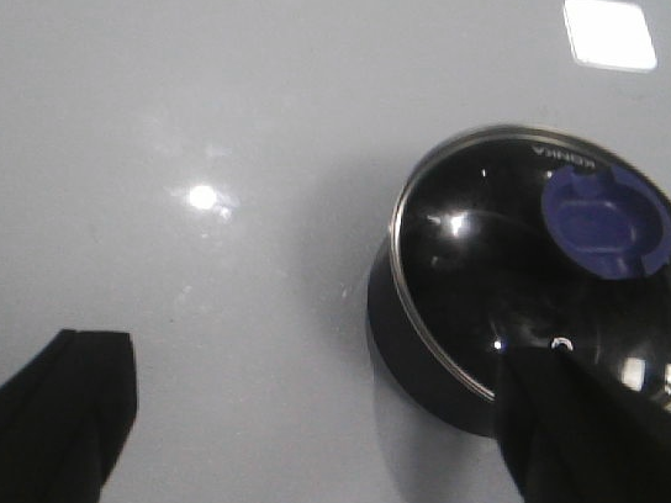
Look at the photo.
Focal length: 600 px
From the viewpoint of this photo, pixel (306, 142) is 0.432 m away.
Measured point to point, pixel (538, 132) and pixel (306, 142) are 0.158 m apart.
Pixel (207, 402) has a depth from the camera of 0.348 m.
